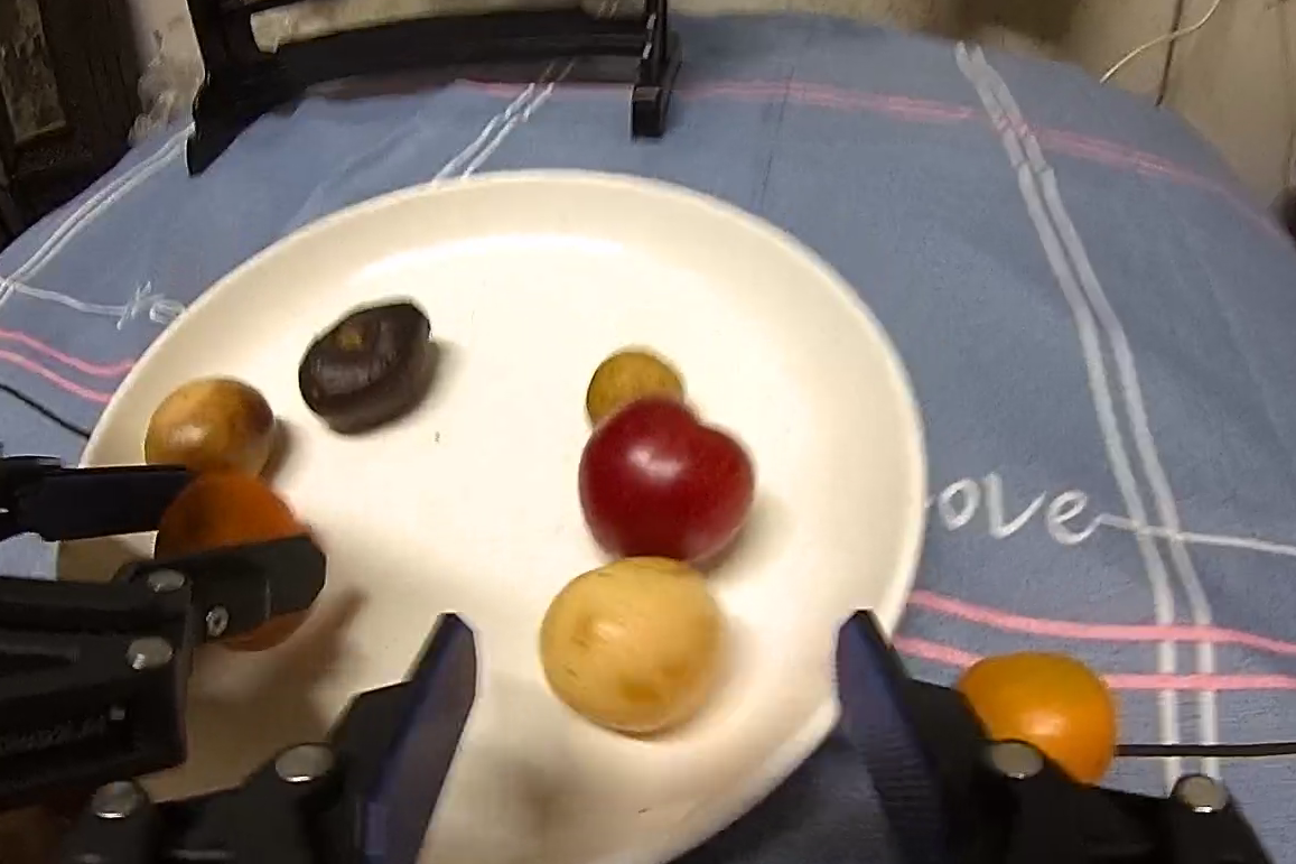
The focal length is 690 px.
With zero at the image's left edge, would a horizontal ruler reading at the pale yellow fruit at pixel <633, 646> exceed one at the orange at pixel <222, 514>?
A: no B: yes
B: yes
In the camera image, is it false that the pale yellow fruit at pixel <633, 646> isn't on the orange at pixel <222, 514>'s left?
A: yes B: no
B: no
